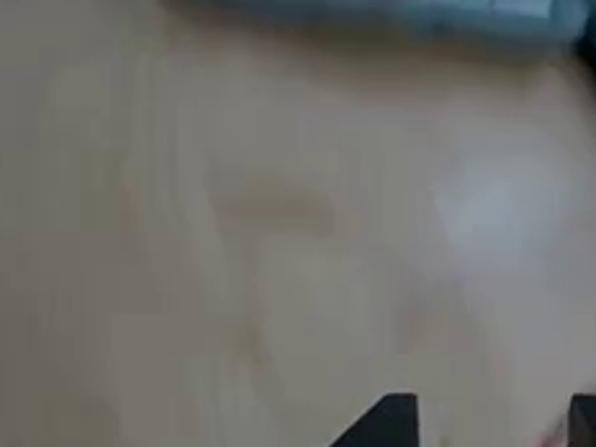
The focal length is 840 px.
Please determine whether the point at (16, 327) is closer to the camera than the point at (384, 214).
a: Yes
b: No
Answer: a
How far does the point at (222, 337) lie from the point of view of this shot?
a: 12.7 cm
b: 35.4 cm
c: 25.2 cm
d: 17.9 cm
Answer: c
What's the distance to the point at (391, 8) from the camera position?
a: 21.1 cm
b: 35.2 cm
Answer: b
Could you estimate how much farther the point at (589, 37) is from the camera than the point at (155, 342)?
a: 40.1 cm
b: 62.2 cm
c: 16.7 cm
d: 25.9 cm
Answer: c
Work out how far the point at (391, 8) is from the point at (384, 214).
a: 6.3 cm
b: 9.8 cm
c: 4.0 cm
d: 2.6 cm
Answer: b
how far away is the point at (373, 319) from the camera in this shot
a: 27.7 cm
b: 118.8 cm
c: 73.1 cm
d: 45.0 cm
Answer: a
